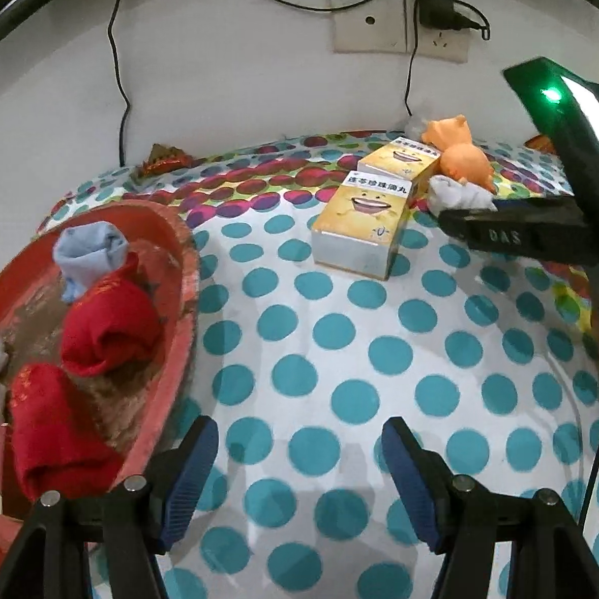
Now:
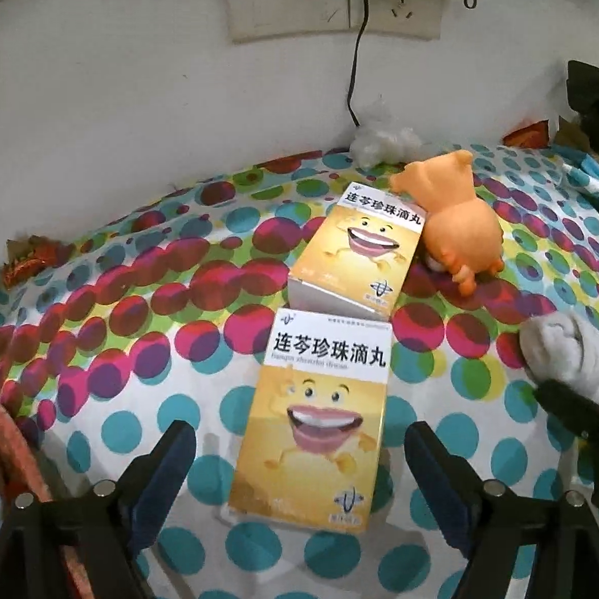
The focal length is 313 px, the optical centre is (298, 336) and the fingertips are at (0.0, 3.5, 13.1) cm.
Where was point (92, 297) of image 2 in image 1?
[223, 179]
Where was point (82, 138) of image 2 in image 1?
[231, 90]
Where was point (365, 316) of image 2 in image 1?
[397, 177]
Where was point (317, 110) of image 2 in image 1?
[385, 103]
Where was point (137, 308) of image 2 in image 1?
[257, 183]
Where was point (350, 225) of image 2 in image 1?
[395, 150]
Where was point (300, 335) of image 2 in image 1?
[361, 178]
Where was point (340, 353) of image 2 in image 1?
[382, 185]
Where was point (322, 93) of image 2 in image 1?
[388, 92]
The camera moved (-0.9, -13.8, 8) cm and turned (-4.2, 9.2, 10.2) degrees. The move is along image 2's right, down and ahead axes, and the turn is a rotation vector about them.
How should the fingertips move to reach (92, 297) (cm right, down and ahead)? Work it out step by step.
Same point in image 1: (223, 179)
Lens distortion: too large to triangulate
Depth by eye ~ 18.3 cm
Right of the camera ~ -14.4 cm
Down from the camera ~ -2.7 cm
Offset = (right, down, depth) - fingertips = (-14.4, -2.7, 18.3) - (0.0, 3.5, 13.1) = (-14.4, -6.2, 5.2) cm
Is that point where the fingertips would close? no
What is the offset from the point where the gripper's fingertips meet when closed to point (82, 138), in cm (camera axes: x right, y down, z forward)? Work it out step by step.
Same point in image 1: (231, 90)
Lens distortion: too large to triangulate
Depth by eye ~ 15.3 cm
Right of the camera ~ -15.9 cm
Down from the camera ~ -14.5 cm
Offset = (right, down, depth) - fingertips = (-15.9, -14.5, 15.3) - (0.0, 3.5, 13.1) = (-15.9, -18.0, 2.2) cm
Is that point where the fingertips would close? no
